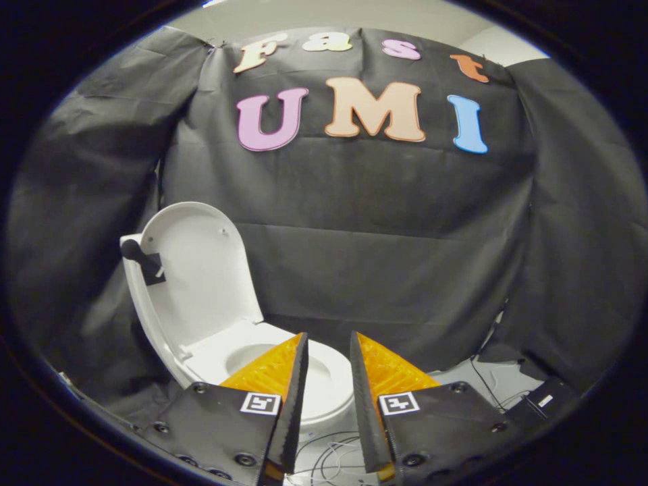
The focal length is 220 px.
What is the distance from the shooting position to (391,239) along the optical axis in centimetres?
75.2

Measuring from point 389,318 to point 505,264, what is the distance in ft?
1.90

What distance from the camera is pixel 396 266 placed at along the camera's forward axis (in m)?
0.77

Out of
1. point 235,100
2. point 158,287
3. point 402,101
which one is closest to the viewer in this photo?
point 158,287

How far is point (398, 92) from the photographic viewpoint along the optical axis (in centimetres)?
58.8

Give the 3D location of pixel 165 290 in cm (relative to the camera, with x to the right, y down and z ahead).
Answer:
(-37.0, 12.0, 40.3)

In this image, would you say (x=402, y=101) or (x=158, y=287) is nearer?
(x=158, y=287)

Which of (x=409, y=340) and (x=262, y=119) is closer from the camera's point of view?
(x=262, y=119)

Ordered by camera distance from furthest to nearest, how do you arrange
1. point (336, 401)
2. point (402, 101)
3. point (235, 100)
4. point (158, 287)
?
point (235, 100) → point (402, 101) → point (158, 287) → point (336, 401)

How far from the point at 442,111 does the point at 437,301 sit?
855 mm

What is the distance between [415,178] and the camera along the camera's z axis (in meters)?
0.69

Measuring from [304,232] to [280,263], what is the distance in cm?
16.1

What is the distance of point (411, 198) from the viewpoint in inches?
27.84

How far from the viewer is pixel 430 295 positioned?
0.76 metres

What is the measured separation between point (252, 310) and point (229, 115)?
2.855 ft

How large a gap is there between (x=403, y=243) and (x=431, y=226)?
126mm

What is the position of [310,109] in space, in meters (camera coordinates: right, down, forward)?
(-0.054, -0.547, 0.654)

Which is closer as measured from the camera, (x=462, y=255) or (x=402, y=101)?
(x=402, y=101)

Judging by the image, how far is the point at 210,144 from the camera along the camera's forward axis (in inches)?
28.96

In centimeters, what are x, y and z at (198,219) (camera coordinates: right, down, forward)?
(-32.2, -7.3, 50.3)

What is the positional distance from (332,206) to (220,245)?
391 mm

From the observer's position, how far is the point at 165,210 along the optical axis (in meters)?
0.40

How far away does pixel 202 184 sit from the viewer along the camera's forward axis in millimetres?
764
